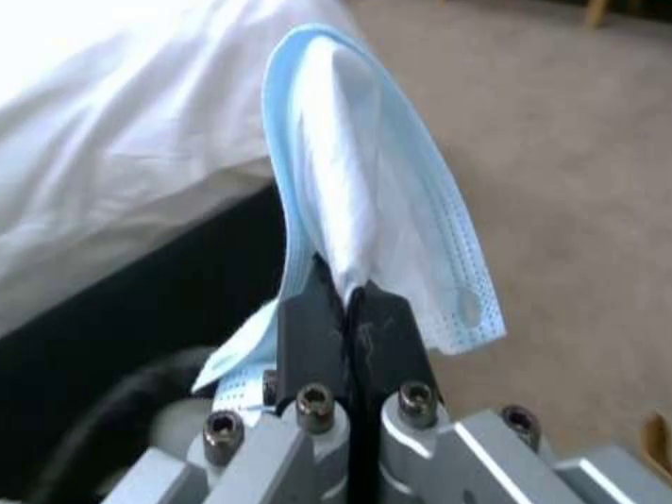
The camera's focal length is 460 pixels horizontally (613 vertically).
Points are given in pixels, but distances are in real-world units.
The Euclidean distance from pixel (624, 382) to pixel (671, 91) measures 902 mm.
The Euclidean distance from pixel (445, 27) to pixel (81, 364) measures 1848 mm.
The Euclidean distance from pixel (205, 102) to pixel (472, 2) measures 1915 mm.
